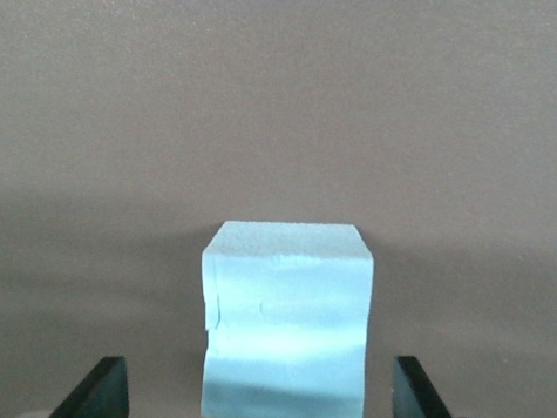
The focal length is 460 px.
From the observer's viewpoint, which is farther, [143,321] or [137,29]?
[143,321]

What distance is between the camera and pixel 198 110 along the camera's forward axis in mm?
200

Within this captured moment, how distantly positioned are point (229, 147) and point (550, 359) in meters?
0.19

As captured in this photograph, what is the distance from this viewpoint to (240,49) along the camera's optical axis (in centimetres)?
19.6

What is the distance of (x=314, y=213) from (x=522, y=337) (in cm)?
11.9

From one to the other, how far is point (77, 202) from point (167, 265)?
0.05 metres

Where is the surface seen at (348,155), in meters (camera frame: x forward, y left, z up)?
(0.203, -0.031, 0.024)

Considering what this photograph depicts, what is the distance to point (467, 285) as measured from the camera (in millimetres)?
214

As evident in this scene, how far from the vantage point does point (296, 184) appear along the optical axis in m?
0.21

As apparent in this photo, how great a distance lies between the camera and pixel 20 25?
19.4 cm

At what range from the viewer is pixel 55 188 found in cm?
20.6

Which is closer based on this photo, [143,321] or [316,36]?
[316,36]

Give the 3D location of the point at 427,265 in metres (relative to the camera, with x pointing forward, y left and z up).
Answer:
(0.212, -0.070, -0.027)

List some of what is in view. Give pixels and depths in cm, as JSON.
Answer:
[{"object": "blue block", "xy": [286, 327], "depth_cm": 15.8}]

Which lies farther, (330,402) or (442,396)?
(442,396)

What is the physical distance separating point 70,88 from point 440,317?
0.654ft

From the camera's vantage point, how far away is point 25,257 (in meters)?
0.21

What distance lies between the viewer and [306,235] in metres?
0.19
